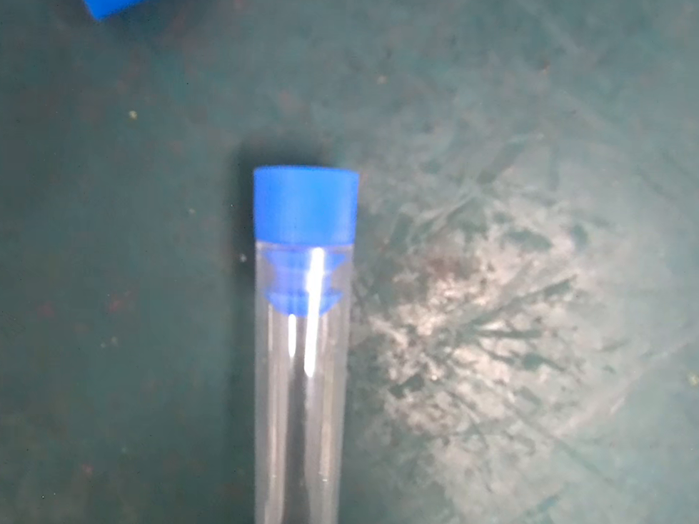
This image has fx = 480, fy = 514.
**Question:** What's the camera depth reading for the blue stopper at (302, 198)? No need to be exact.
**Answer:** Approx. 3in.

